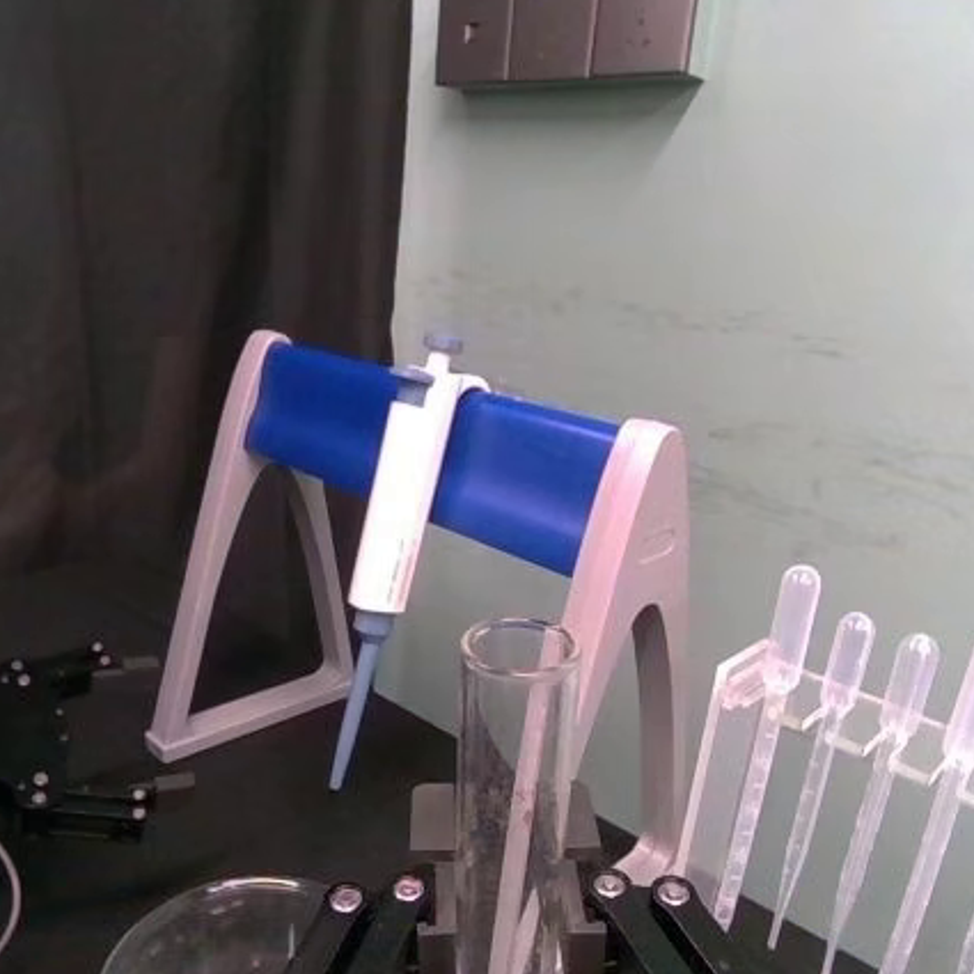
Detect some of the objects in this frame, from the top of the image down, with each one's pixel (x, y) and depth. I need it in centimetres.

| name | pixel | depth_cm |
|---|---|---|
| blue white pipette stand | [592, 503] | 39.2 |
| white micropipette | [798, 597] | 34.9 |
| white micropipette | [853, 640] | 33.7 |

